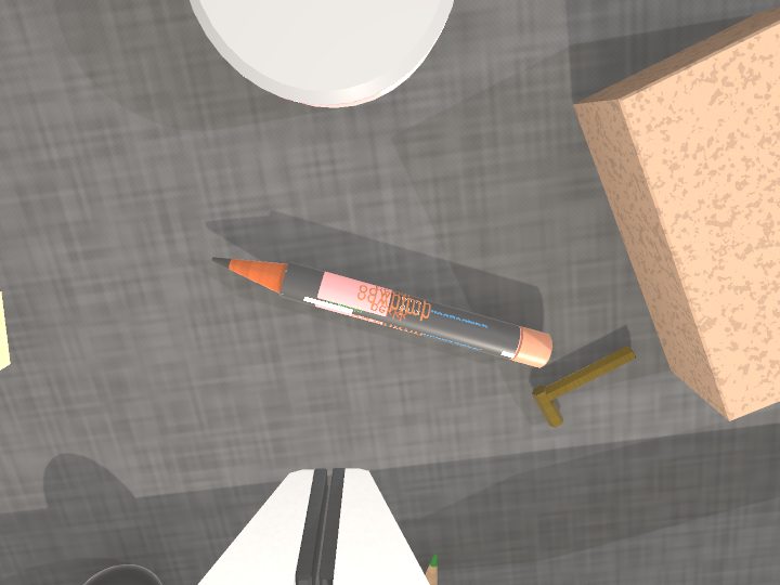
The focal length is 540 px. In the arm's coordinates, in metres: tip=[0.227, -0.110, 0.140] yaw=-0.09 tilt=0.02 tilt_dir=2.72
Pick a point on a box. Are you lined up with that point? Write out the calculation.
Box: at (702, 205)
Spot straight below the gripper: (361, 287)
Offset right in the image ≈ 0.111 m
Offset up in the image ≈ 0.035 m
Image right, in the arm's axes = (cos(yaw), sin(yaw)) = (cos(-0.09), sin(-0.09)) = (0.996, -0.090)
Image up, in the arm's axes = (-sin(yaw), cos(yaw)) = (0.090, 0.996)
Move = offset right × image right + offset up × image up = 0.111 × (0.996, -0.090) + 0.035 × (0.090, 0.996) = (0.114, 0.025) m
New position = tip + move = (0.227, -0.110) + (0.114, 0.025) = (0.341, -0.085) m
Distance to move = √(0.114² + 0.025²) = 0.117 m
Lined up (within 0.02 m)? 0.117 ≥ 0.02, so no
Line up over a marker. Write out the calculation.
Marker: at (397, 310)
Spot straight below the gripper: (361, 287)
Offset right in the image ≈ 0.014 m
Offset up in the image ≈ -0.009 m
Image right, in the arm's axes = (cos(yaw), sin(yaw)) = (cos(-0.09), sin(-0.09)) = (0.996, -0.090)
Image up, in the arm's axes = (-sin(yaw), cos(yaw)) = (0.090, 0.996)
Move = offset right × image right + offset up × image up = 0.014 × (0.996, -0.090) + (-0.009) × (0.090, 0.996) = (0.013, -0.010) m
New position = tip + move = (0.227, -0.110) + (0.013, -0.010) = (0.240, -0.120) m
Distance to move = √(0.013² + (-0.010)²) = 0.016 m
Lined up to begin with (within 0.02 m)? 0.016 < 0.02, so yes
